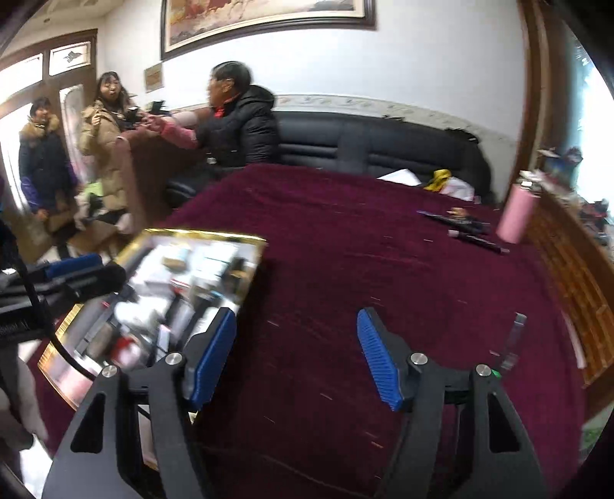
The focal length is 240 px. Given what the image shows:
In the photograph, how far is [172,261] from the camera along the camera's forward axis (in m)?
0.304

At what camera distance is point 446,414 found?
0.164m

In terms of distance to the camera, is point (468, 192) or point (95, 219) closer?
point (468, 192)

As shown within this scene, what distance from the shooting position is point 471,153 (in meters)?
1.078

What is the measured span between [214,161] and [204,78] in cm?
112.6

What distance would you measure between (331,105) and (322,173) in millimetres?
1101

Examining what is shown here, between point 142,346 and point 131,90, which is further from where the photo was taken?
point 131,90

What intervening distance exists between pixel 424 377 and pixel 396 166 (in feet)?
4.744

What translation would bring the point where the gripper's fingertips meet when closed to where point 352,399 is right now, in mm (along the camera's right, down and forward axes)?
(55, 109, 67)

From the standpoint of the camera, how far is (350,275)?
13.26 inches

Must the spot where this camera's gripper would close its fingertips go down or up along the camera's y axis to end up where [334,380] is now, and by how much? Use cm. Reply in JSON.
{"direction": "down", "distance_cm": 9.4}

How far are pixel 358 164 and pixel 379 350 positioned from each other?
1399 millimetres

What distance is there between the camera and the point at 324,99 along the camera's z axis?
1389 millimetres

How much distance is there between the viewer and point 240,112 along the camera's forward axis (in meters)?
0.844

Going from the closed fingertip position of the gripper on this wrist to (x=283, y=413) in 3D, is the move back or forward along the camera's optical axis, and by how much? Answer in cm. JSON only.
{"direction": "forward", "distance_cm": 5.9}

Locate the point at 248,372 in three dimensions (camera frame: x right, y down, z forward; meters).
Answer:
(-0.049, 0.126, 0.223)

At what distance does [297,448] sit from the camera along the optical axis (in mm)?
158

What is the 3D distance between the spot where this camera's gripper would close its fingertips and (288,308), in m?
0.166

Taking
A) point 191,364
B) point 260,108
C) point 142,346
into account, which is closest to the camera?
point 191,364

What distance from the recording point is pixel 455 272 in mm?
332

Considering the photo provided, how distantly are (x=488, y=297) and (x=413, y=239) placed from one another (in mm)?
181

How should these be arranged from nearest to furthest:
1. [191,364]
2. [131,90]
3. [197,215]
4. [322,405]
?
[191,364] < [322,405] < [197,215] < [131,90]

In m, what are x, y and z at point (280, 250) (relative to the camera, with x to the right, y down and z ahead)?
(-0.024, -0.003, 0.384)

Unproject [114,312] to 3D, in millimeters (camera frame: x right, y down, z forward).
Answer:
(-260, 87, 258)

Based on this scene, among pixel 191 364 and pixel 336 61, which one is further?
pixel 336 61

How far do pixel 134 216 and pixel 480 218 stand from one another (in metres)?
1.644

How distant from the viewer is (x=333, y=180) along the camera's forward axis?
2.022 feet
